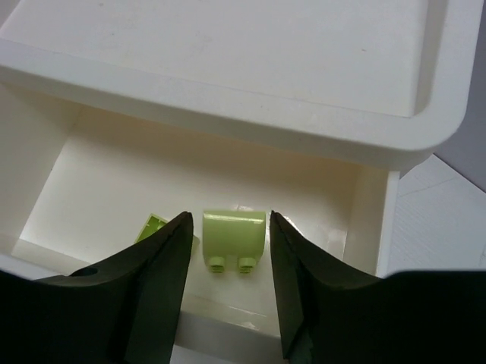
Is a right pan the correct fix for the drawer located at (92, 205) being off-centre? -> no
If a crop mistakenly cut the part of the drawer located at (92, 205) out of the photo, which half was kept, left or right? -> right
